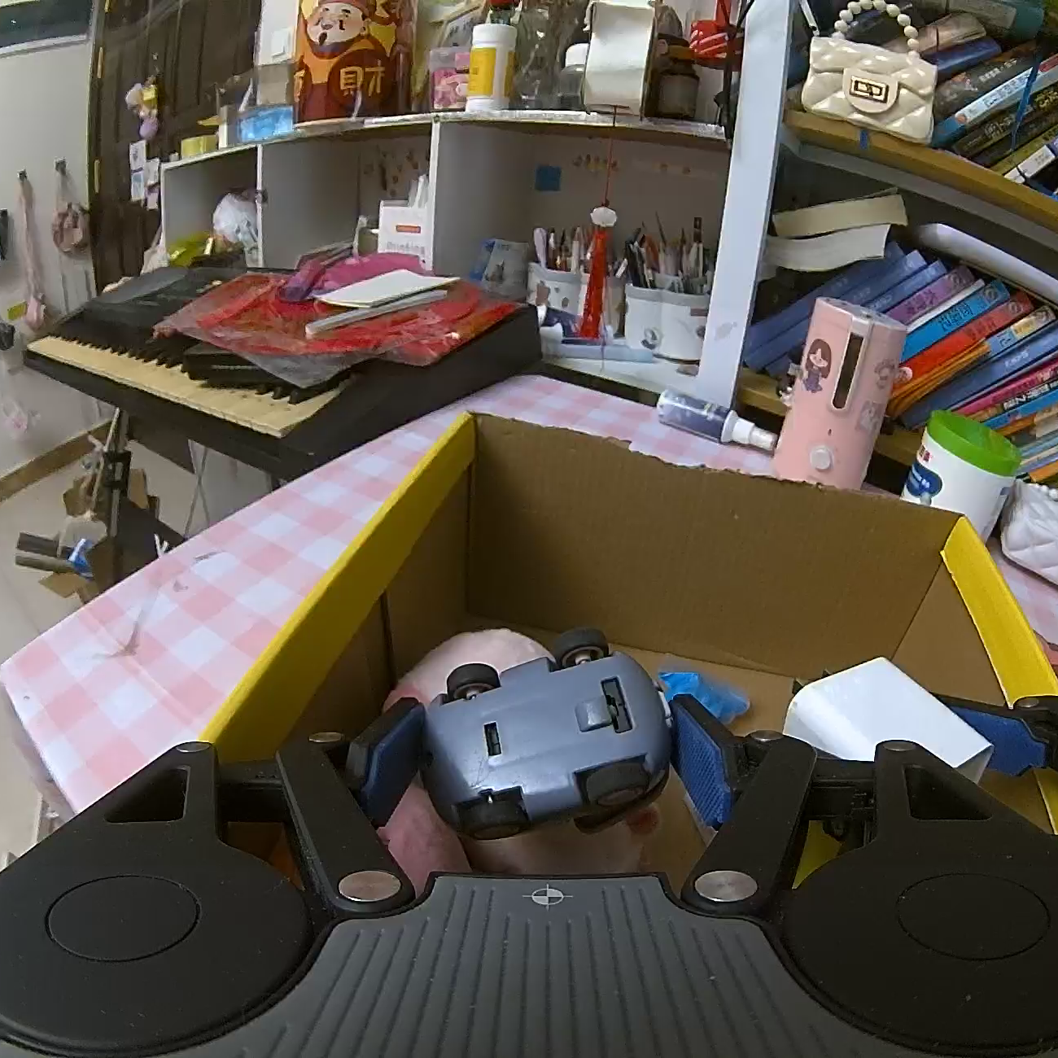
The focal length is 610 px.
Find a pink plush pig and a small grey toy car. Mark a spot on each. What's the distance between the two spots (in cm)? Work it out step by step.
Pink plush pig: at (423, 842), depth ~ 15.0 cm
Small grey toy car: at (568, 736), depth ~ 13.0 cm
Offset in the image plane ~ 5.4 cm
Depth offset = 15.0 - 13.0 = 2.0 cm
Straight-line distance = sqrt(offset in the image plane**2 + depth offset**2) = sqrt(5.4**2 + 2.0**2) = 5.8 cm
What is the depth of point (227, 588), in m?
0.328
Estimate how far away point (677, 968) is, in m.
0.047
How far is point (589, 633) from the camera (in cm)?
14.7
